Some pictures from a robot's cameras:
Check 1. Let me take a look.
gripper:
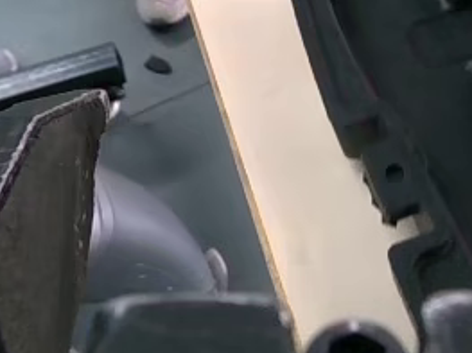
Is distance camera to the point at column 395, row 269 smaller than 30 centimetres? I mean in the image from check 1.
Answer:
yes
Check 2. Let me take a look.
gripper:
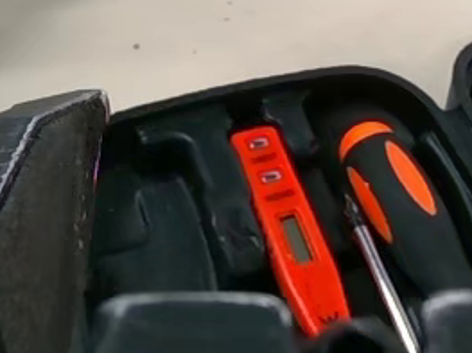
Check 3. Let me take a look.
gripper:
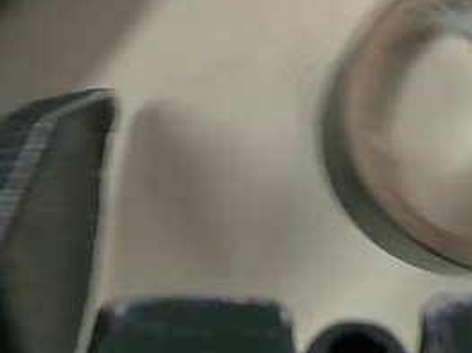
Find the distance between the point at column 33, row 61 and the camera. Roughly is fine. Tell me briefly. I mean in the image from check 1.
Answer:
110 centimetres, roughly.
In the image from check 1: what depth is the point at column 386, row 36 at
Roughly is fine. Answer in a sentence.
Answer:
The depth is 22 centimetres.
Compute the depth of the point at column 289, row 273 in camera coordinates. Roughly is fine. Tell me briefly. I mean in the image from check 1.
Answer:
Somewhere near 20 centimetres.
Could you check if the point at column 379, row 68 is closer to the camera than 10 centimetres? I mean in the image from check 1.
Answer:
no
